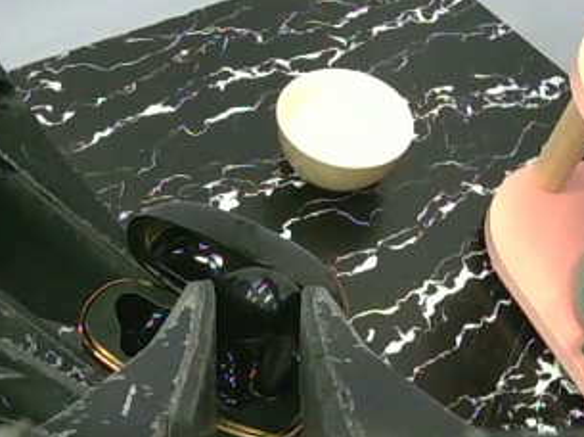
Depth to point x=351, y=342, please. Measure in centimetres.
11.1 centimetres
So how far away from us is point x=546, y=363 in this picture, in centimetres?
57.8 centimetres
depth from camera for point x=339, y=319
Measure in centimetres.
12.2 centimetres
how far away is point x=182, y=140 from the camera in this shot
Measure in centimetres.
66.8 centimetres
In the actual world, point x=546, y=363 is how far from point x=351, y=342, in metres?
0.510 metres
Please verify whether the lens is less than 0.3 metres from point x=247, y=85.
no
